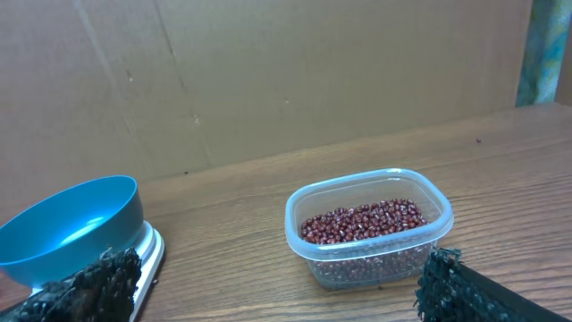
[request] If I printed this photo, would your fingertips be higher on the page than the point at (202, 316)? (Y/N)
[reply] Y.
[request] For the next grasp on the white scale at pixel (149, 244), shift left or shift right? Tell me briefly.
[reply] Left!
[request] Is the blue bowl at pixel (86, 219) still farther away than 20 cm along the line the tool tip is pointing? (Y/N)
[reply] Y
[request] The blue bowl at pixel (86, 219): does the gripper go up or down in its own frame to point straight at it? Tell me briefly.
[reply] You'd move down.
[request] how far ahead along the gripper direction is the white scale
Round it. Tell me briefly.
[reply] 22 cm forward.
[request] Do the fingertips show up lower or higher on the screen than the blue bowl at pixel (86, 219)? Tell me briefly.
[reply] In the shot, the fingertips appear lower than the blue bowl at pixel (86, 219).
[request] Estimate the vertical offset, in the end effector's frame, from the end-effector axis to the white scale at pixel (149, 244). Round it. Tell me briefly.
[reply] Move the gripper 19 cm down.
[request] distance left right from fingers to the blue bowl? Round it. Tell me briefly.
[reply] Best guess: 29 cm left.
